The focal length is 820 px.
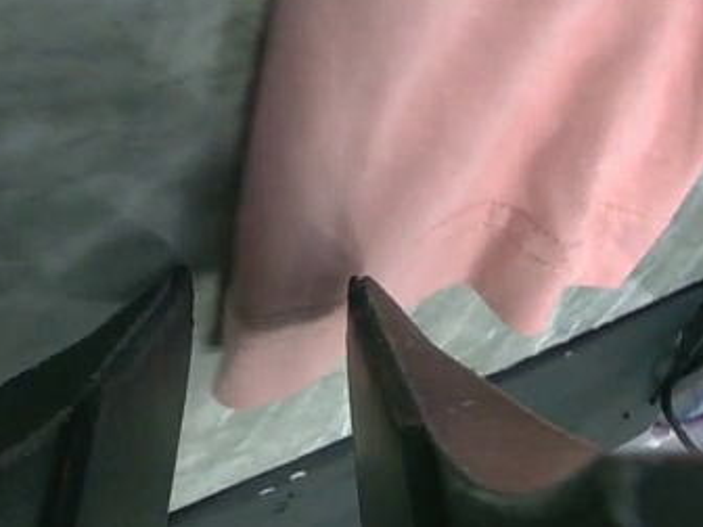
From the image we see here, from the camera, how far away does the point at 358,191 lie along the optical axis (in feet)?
0.490

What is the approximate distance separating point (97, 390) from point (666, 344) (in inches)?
14.14

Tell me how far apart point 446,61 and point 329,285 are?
0.048 meters

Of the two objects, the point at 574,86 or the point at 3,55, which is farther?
the point at 574,86

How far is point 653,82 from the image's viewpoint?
19.4cm

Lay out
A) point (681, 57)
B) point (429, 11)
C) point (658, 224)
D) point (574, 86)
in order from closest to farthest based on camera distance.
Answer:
point (429, 11)
point (574, 86)
point (681, 57)
point (658, 224)

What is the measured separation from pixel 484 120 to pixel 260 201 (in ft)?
0.159

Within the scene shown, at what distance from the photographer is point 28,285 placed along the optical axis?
12.7 cm

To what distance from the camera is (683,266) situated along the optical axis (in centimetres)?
34.9

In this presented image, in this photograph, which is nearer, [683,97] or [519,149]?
[519,149]

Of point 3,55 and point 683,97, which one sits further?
point 683,97

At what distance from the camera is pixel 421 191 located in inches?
6.36

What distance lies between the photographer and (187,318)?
0.463 ft

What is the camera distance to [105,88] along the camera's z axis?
11.2 centimetres

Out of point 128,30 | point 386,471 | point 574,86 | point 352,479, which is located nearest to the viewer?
point 386,471

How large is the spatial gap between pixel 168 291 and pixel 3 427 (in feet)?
0.177

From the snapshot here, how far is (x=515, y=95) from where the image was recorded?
6.39 inches

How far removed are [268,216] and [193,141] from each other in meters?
0.020

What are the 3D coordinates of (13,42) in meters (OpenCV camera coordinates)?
(-0.043, -0.028, 0.099)

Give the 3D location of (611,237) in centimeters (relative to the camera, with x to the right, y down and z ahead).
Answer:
(7.1, -0.8, 23.0)

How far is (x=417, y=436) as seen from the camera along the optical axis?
0.264 ft

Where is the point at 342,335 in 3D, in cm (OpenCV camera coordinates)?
(-0.2, 1.5, 17.9)
